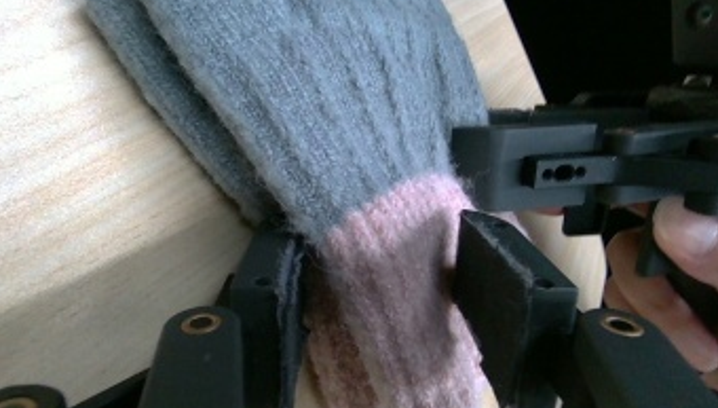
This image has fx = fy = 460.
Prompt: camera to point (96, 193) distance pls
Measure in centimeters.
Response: 8.2 cm

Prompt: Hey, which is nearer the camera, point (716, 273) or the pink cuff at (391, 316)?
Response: the pink cuff at (391, 316)

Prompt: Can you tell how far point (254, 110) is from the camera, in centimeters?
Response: 9.7 cm

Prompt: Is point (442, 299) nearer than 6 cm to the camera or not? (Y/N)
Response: N

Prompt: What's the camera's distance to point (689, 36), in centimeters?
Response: 17.6 cm

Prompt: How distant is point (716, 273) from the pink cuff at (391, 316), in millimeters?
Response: 112 mm

